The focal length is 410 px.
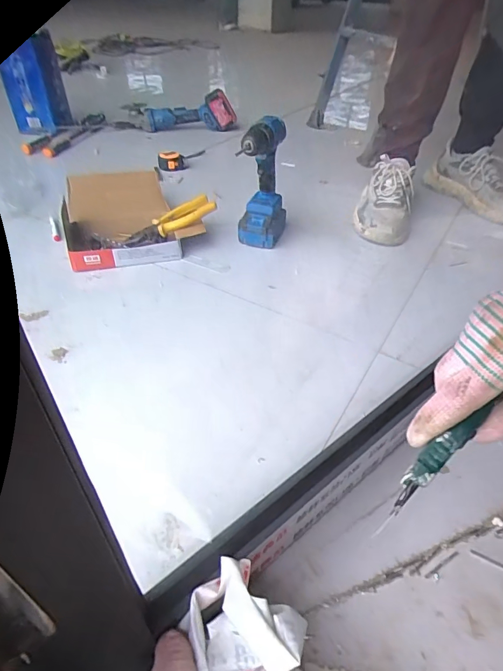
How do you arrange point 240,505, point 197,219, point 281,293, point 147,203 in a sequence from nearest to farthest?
point 240,505 < point 281,293 < point 197,219 < point 147,203

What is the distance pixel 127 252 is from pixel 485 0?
0.845 m

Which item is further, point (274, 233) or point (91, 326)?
point (274, 233)

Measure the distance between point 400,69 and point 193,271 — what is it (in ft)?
1.927

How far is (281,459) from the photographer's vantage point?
0.480 m

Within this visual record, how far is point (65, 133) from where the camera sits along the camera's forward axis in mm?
1400

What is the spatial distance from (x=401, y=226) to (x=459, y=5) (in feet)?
1.318

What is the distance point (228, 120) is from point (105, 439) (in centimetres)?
132.6

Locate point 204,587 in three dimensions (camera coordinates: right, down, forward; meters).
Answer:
(-0.035, 0.186, 0.301)

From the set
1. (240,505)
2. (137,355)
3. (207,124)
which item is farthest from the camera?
(207,124)

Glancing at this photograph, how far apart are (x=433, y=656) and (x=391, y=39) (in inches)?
56.75

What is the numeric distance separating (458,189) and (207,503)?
40.42 inches

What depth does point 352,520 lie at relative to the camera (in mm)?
429

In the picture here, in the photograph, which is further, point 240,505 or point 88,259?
point 88,259

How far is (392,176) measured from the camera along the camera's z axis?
0.920 metres

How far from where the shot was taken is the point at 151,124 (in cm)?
147.1

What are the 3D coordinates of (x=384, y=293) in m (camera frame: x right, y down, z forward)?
(0.247, -0.077, 0.755)

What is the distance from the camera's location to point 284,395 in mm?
559

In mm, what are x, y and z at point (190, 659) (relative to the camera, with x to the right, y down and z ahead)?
(-40, 209, 264)

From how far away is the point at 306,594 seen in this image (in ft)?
1.227

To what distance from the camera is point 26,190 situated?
0.996 meters

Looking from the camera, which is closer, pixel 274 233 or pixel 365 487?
pixel 365 487

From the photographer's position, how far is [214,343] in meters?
0.636
